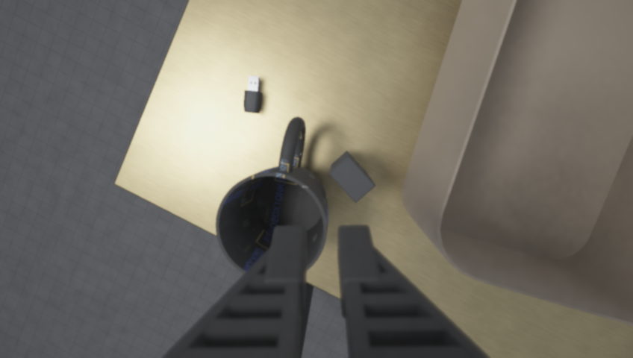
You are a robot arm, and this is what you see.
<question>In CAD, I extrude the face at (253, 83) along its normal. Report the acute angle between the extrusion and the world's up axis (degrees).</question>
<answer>1</answer>
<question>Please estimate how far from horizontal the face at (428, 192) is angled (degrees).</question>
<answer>90</answer>
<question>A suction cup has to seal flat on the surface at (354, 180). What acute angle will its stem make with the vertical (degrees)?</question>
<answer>0</answer>
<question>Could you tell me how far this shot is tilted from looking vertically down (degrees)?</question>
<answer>9</answer>
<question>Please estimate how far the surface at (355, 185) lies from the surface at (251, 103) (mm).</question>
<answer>117</answer>
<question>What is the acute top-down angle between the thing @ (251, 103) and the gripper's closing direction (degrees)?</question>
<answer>83</answer>
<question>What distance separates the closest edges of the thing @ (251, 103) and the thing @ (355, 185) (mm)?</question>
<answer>75</answer>
